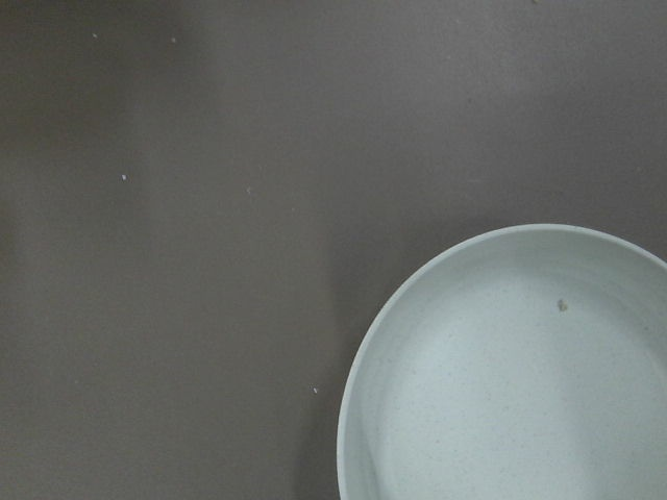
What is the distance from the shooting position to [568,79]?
0.272 m

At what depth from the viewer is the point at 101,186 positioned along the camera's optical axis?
234 millimetres

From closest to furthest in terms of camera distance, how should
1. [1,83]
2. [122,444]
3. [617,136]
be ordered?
[122,444], [1,83], [617,136]

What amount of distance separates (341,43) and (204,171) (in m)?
0.101

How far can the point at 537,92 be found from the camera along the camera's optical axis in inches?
10.57

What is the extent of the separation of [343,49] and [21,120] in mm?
166

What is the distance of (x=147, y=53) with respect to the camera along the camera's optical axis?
0.248m

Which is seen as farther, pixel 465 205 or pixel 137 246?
pixel 465 205

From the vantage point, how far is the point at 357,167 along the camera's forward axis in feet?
0.819

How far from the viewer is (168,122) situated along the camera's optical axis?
0.798 feet

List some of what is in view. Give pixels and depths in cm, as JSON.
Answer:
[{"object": "plate", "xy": [521, 386], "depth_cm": 23.6}]

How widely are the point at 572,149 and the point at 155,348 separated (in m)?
0.239

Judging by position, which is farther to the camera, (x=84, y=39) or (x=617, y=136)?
(x=617, y=136)

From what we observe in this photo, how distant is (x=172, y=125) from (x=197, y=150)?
18mm

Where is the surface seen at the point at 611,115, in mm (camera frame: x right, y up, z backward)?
(156, 77, -272)

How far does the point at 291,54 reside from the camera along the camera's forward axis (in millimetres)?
256

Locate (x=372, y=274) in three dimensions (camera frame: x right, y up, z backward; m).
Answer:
(0.019, -0.011, -0.241)

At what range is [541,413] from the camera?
0.234 metres
